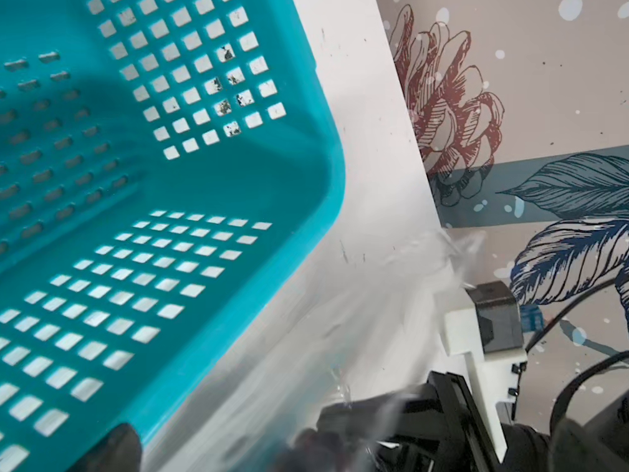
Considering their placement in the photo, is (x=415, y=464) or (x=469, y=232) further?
(x=469, y=232)

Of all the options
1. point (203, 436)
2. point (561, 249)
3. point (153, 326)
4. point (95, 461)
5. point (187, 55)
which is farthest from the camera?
point (561, 249)

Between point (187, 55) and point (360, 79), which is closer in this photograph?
point (187, 55)

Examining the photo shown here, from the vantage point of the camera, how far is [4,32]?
19.0cm

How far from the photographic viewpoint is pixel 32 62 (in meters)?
0.198

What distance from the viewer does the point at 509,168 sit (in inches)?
20.91

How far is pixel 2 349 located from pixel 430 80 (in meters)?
0.526

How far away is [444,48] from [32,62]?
460mm

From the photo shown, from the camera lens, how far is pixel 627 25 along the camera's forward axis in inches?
15.42

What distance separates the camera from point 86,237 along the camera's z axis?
0.683 ft

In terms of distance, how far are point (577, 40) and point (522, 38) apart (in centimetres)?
5.8

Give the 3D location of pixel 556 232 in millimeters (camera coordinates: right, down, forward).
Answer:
(318, -6, 531)

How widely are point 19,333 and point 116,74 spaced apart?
12.5 centimetres

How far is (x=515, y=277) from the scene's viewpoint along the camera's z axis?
597 mm

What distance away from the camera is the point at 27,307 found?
17.4cm

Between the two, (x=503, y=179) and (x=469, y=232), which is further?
(x=469, y=232)

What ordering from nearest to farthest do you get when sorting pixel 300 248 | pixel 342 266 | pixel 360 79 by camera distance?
pixel 300 248 < pixel 342 266 < pixel 360 79

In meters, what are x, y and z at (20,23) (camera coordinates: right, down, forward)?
(-0.134, -0.092, 0.195)

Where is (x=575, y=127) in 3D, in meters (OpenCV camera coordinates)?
(0.305, -0.119, 0.461)

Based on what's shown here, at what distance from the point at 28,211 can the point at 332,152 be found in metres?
0.139

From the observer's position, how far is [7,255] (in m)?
0.188

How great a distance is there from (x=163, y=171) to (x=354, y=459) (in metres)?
0.199

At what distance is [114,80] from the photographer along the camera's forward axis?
0.220 metres
